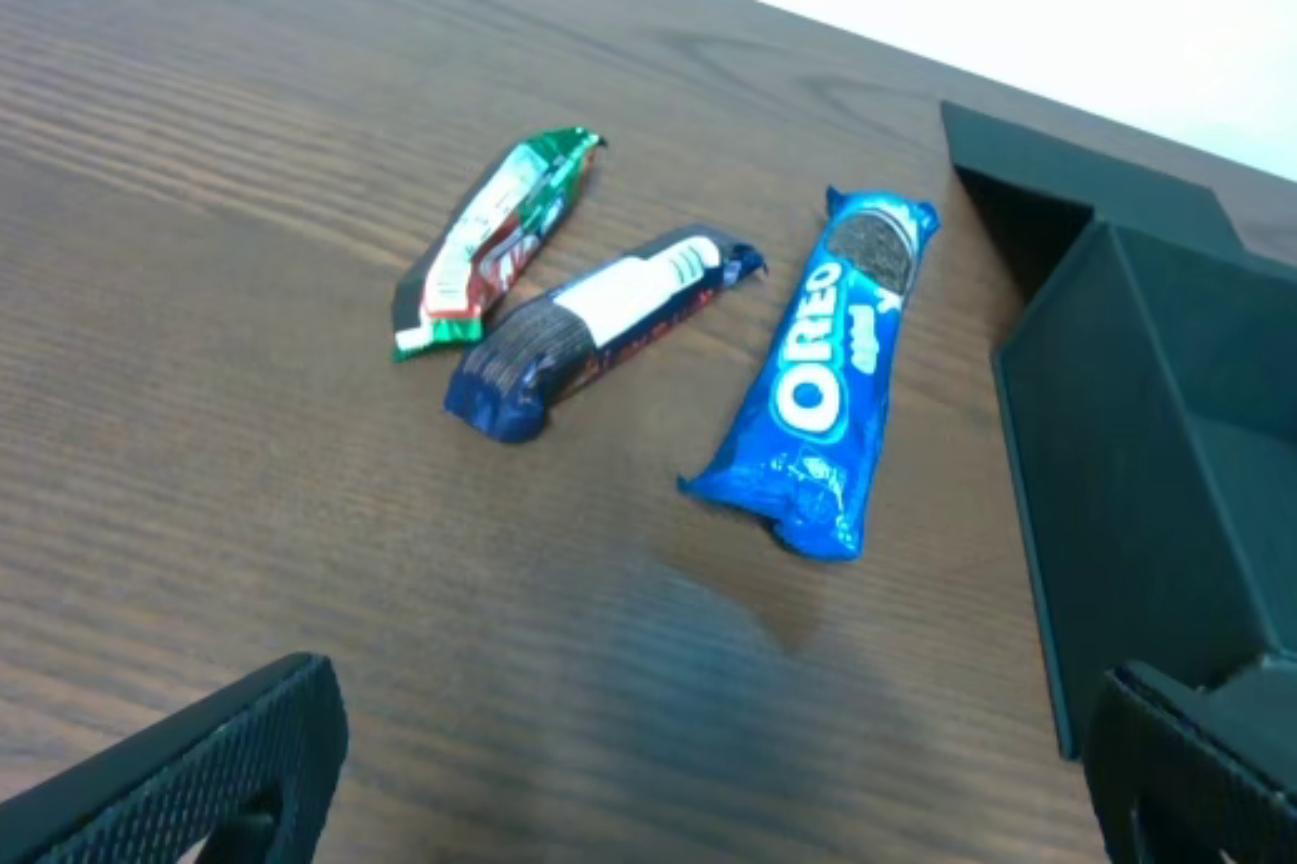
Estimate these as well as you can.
### For this image, determine the depth of the blue Oreo packet @ (789,472). I need it in inches. A rough figure will do.
10

### Would the green packet @ (522,196) make it through a 2 inches-wide passage? Return a boolean.
true

